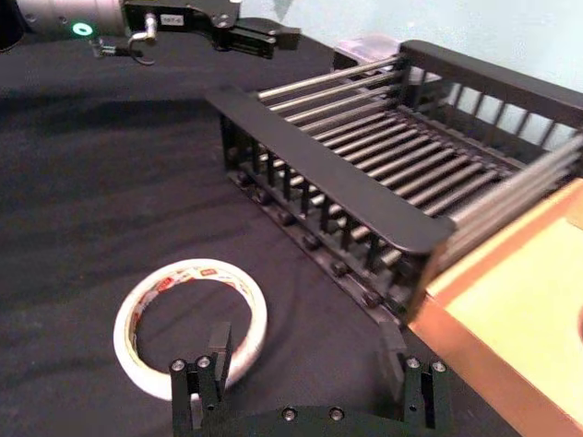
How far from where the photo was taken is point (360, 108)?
1.328 feet

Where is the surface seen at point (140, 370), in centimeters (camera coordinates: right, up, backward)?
(-8.3, -8.3, -19.7)

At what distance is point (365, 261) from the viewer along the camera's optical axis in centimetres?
23.4

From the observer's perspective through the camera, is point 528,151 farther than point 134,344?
Yes

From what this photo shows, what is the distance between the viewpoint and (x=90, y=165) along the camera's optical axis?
1.187ft

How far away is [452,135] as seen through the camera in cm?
38.4

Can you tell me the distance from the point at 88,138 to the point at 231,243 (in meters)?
0.239

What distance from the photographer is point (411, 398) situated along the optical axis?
14.5cm

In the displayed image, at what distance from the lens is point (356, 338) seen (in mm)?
225

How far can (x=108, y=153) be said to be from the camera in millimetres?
380

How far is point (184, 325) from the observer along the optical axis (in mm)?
231

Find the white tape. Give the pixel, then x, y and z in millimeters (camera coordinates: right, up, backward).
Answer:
[191,324], at (-64, -68, -232)

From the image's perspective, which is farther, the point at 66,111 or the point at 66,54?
the point at 66,54

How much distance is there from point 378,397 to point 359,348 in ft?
0.101

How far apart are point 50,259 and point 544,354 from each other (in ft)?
1.126

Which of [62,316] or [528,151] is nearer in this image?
[62,316]

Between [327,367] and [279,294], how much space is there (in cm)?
6.0

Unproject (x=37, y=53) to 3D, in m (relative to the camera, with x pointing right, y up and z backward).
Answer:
(-0.421, 0.275, -0.602)
